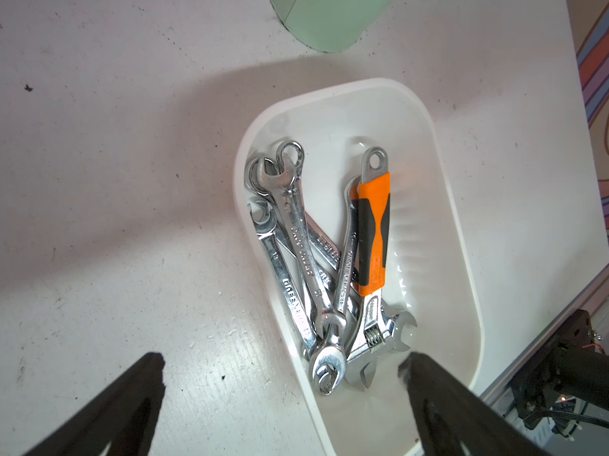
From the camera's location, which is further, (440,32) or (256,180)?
(440,32)

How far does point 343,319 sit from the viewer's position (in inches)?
8.90

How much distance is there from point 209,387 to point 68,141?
18.6 centimetres

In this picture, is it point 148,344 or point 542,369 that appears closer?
point 148,344

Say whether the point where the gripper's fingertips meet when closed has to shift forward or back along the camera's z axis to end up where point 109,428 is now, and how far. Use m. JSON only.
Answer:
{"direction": "back", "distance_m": 0.031}

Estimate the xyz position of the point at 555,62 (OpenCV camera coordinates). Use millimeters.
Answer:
(371, -233, 411)

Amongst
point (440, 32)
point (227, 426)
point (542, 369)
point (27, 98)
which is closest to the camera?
point (27, 98)

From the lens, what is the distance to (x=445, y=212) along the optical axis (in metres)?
0.222

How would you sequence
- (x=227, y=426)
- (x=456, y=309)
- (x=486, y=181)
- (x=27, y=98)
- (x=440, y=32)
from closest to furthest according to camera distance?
(x=27, y=98) < (x=227, y=426) < (x=456, y=309) < (x=440, y=32) < (x=486, y=181)

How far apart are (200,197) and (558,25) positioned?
581 mm

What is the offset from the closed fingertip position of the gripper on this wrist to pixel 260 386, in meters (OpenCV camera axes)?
(-0.028, 0.071, 0.109)

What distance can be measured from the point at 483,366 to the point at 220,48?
43.0 cm

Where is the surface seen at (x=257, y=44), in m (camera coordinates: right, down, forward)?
(-0.039, -0.141, 0.204)

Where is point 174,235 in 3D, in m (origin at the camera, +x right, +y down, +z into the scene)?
(-0.094, 0.005, 0.176)

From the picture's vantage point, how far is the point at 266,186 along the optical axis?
19.8 centimetres

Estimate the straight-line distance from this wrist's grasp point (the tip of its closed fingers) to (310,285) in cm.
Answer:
12.1

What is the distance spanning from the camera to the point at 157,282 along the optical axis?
0.171m

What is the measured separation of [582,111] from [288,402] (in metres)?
0.601

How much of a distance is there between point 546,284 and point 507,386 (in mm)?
149

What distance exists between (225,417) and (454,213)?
0.771 feet

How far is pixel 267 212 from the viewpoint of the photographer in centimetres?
20.4

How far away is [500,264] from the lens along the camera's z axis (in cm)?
34.9

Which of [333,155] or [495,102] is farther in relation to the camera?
[495,102]

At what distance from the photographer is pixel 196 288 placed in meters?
0.182

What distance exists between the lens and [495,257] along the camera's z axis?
34.4 centimetres

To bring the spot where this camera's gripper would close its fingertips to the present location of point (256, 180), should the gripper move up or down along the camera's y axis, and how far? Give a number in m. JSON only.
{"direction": "up", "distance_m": 0.085}

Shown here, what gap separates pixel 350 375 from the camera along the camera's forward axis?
243 mm
